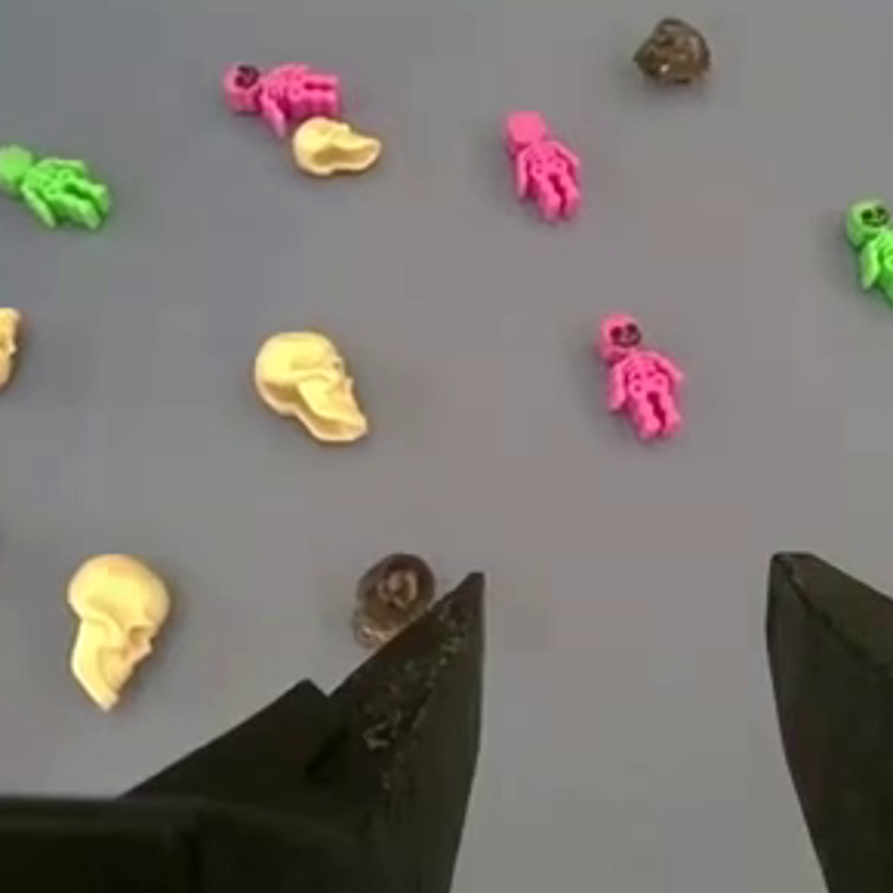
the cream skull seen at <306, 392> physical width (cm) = 2.2
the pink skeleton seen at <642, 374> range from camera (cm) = 26.5
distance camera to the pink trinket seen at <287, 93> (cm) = 29.8
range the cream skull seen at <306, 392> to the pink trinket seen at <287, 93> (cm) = 10.3
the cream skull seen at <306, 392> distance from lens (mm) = 251
